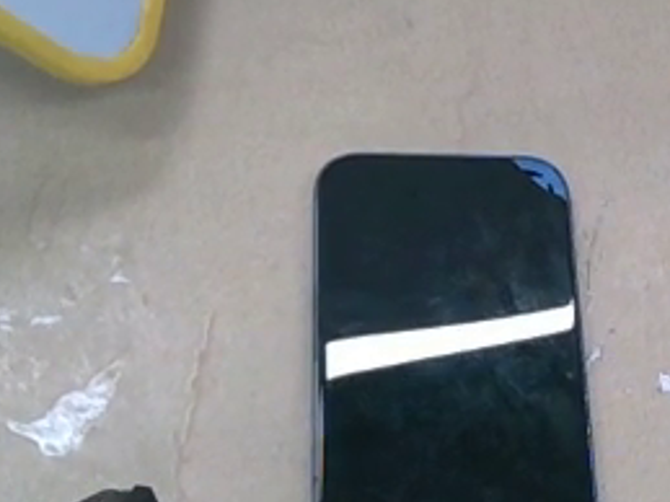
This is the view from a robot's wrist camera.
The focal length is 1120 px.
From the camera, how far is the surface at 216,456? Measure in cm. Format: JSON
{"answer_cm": 28.9}
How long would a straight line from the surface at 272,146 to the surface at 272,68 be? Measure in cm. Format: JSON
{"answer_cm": 2.5}
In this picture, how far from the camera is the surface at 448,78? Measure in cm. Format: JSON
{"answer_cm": 33.3}
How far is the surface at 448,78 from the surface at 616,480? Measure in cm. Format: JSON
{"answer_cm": 12.8}
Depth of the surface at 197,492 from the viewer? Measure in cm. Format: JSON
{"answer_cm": 28.6}
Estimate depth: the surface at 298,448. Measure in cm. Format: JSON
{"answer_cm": 28.9}
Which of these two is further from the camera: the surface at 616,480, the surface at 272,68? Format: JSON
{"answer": "surface at 272,68"}
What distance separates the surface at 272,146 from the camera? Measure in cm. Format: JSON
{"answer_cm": 32.4}
